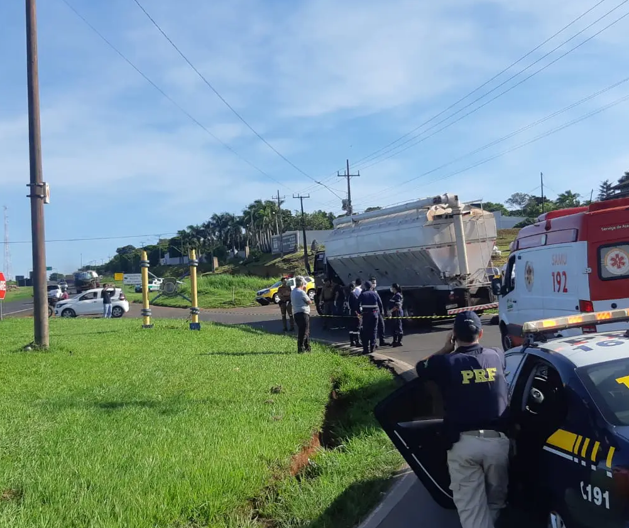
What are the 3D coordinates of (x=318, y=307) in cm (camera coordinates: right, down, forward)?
(16, 173, 3043)

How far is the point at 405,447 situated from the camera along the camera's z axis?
207 inches

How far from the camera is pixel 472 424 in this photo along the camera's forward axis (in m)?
4.56

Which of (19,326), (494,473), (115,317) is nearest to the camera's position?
(494,473)

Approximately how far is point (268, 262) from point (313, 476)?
72.4 meters

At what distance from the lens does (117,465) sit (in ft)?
23.3

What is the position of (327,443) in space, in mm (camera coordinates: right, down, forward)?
(163, 2310, 9802)

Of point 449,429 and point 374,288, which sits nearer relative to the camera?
point 449,429

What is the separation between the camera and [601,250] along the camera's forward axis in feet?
31.0

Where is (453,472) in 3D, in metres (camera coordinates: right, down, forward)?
(0.86, 1.29, 4.67)

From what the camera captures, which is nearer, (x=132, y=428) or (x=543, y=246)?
(x=132, y=428)

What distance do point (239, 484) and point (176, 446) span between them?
1405 mm

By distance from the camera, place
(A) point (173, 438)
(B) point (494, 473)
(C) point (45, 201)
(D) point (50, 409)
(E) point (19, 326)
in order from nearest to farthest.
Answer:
(B) point (494, 473)
(A) point (173, 438)
(D) point (50, 409)
(C) point (45, 201)
(E) point (19, 326)

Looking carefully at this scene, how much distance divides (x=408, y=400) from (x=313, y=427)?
4163 mm

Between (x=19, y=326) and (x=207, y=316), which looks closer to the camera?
(x=19, y=326)

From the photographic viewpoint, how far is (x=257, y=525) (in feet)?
20.1

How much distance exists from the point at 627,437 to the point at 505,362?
7.87ft

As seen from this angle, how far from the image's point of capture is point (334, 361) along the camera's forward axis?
1581 centimetres

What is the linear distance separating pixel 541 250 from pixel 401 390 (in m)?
6.46

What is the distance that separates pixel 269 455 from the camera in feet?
25.1

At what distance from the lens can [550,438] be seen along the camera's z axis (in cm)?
444

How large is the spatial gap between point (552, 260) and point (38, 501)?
7.33m

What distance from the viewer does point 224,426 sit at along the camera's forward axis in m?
8.88
